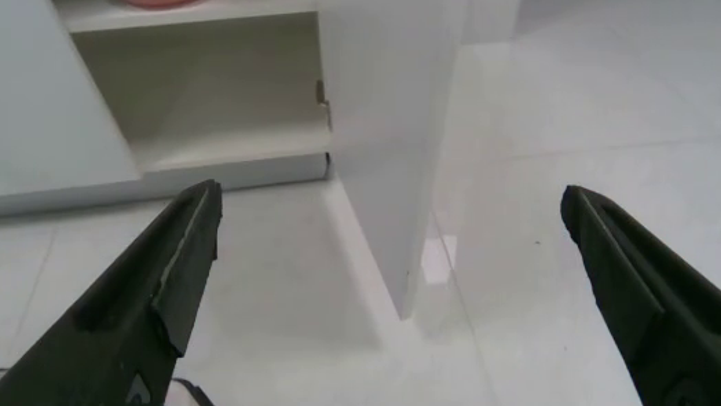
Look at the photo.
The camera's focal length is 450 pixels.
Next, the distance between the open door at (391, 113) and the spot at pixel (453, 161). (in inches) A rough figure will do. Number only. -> 23
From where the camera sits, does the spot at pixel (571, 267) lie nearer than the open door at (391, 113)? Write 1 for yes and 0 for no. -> 0
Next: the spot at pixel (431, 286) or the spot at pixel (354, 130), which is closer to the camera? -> spot at pixel (354, 130)
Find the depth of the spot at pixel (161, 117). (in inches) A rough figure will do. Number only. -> 38
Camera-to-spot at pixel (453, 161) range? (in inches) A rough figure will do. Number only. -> 42
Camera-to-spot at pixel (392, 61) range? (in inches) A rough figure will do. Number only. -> 19
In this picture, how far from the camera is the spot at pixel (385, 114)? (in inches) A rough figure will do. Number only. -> 21
